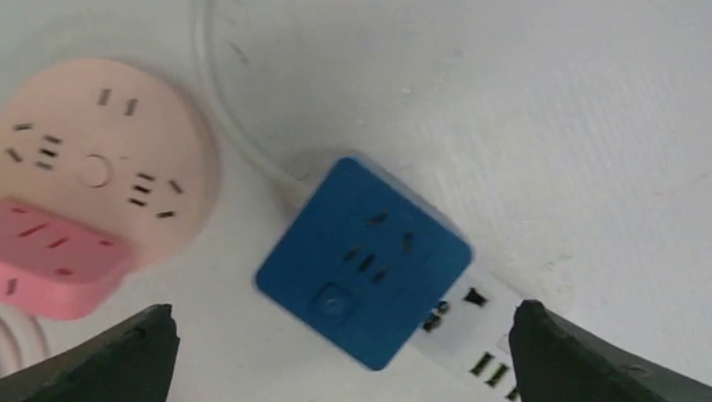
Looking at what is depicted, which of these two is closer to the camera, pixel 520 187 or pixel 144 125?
pixel 144 125

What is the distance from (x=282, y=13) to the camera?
0.290 m

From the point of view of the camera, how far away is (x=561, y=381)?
4.39 inches

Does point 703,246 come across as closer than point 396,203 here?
No

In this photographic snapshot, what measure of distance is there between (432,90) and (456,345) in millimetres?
132

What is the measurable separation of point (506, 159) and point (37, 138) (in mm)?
228

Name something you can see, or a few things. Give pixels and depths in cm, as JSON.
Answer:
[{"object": "blue cube socket", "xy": [364, 262], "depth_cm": 21.3}, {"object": "white power strip", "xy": [474, 341], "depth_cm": 29.8}]

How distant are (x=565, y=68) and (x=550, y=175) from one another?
2.13 inches

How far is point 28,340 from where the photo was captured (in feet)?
0.973

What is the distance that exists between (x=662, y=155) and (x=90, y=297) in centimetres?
28.2

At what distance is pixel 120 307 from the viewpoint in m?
0.302

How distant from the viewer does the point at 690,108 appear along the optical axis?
29.9 centimetres

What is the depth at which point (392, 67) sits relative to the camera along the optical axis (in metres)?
0.293

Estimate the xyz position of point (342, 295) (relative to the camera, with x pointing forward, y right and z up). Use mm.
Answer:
(212, -6, -35)

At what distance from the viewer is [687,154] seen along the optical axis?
0.300 metres

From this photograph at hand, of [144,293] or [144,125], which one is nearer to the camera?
[144,125]

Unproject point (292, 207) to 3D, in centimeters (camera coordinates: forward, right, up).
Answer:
(29.6, -3.3, -0.3)

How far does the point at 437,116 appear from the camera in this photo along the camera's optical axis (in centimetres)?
29.4
